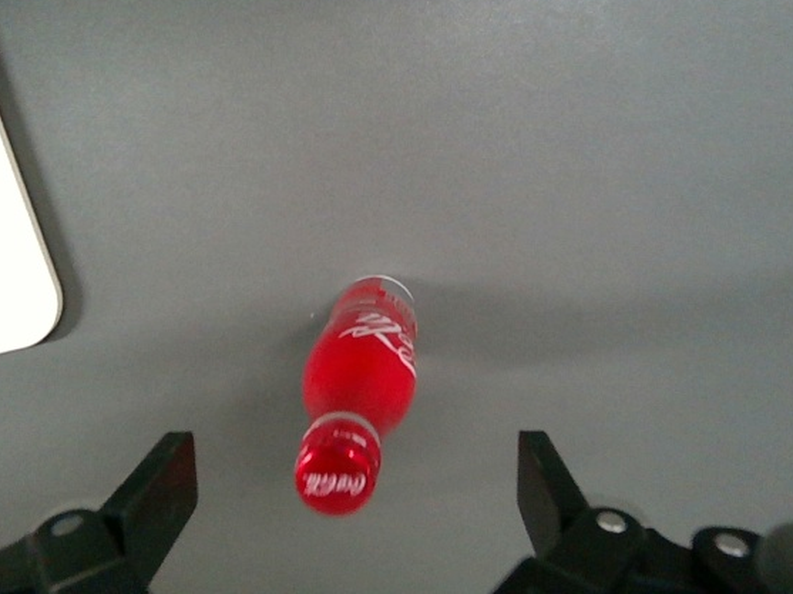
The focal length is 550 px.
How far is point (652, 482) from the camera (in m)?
0.37
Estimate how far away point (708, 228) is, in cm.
33.6
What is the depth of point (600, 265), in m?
0.34
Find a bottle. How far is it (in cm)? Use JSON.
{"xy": [358, 373], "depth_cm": 21.2}
